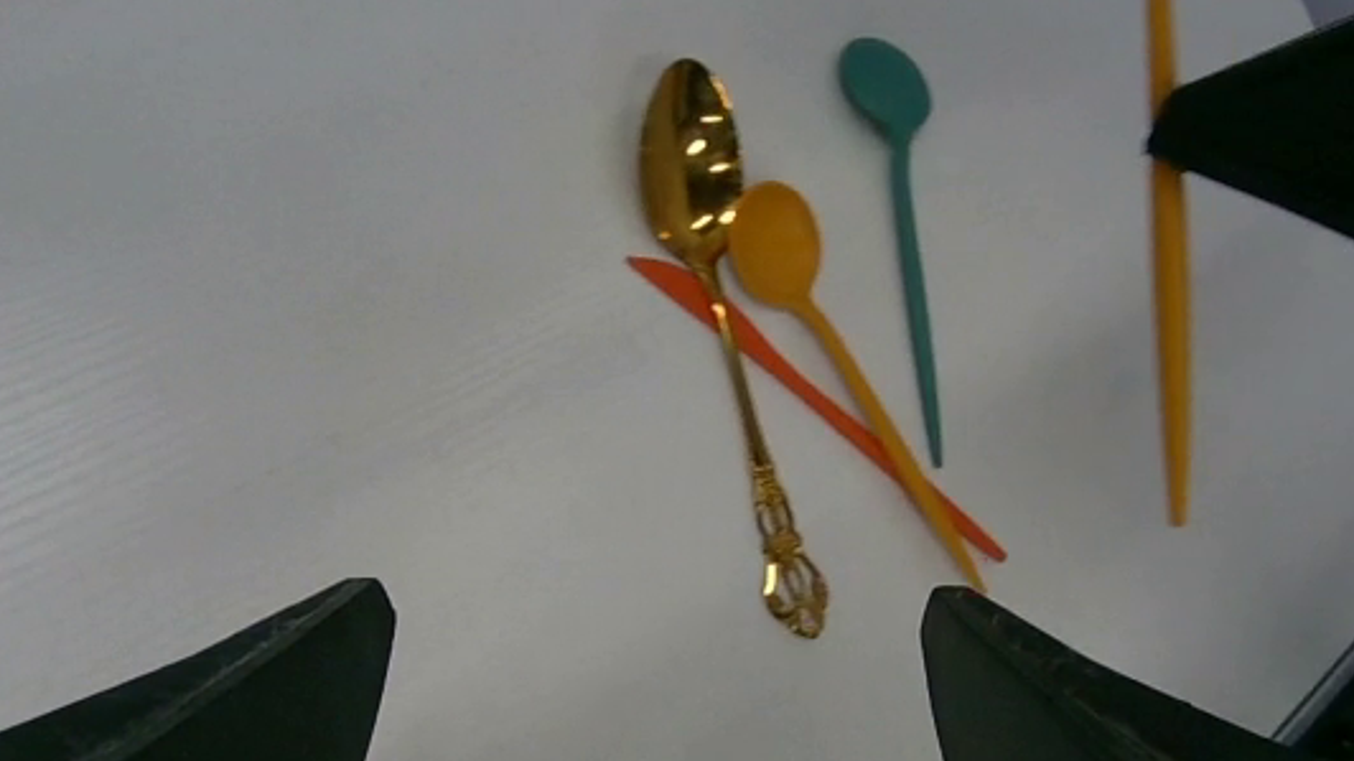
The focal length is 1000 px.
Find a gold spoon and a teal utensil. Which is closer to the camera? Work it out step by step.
Gold spoon: at (688, 138), depth: about 33.0 cm
Teal utensil: at (886, 87), depth: about 39.2 cm
Depths: 33.0 < 39.2
Closer to the camera: gold spoon
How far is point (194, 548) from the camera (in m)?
0.28
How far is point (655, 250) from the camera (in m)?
0.35
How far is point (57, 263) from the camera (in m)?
0.27
